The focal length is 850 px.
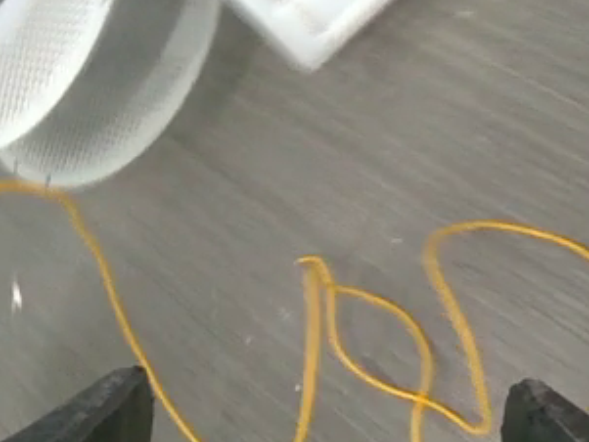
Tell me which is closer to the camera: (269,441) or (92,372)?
(269,441)

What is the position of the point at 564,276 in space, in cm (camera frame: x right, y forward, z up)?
(10.1, 30.9, -2.1)

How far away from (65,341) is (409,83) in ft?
0.757

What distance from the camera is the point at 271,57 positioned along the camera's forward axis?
15.97 inches

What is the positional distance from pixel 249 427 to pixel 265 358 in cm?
3.2

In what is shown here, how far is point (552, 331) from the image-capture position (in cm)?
30.8

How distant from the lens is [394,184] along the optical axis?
1.172 ft

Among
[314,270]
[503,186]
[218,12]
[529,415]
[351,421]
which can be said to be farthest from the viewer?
[218,12]

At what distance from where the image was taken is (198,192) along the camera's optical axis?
0.418 metres

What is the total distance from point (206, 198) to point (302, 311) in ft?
0.262

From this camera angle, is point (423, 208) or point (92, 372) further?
point (92, 372)

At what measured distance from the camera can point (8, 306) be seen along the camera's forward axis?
0.487 m

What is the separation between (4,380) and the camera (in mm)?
479

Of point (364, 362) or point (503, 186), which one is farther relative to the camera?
point (364, 362)

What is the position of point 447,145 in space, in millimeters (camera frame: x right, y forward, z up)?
(63, 346, 30)

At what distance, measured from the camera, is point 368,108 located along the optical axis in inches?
14.57

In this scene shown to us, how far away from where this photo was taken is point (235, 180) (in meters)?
0.406

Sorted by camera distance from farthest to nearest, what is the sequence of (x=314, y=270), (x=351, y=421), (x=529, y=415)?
1. (x=314, y=270)
2. (x=351, y=421)
3. (x=529, y=415)

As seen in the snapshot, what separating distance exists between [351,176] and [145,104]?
0.131 meters

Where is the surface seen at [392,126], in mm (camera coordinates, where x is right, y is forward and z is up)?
(42, 362, 40)

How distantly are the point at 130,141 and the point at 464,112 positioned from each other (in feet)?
0.604

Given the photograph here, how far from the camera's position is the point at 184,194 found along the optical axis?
0.424 meters

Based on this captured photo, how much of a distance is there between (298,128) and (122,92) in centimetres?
11.3
